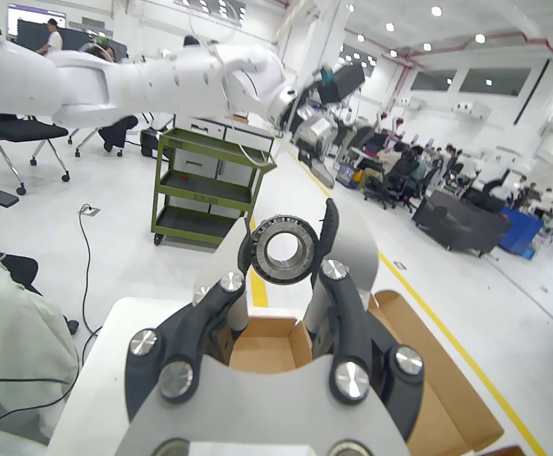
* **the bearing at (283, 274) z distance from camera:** 0.12m
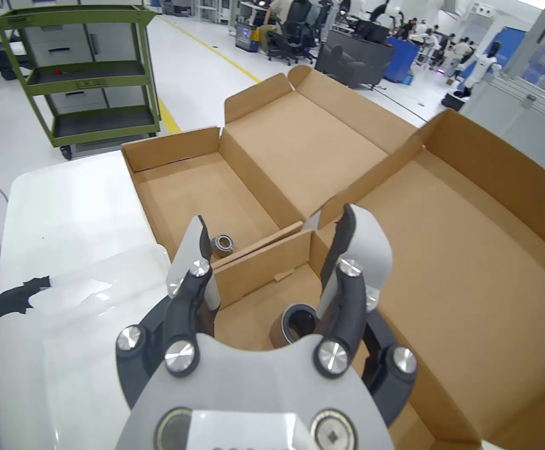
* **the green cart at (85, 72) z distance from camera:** 1.07m
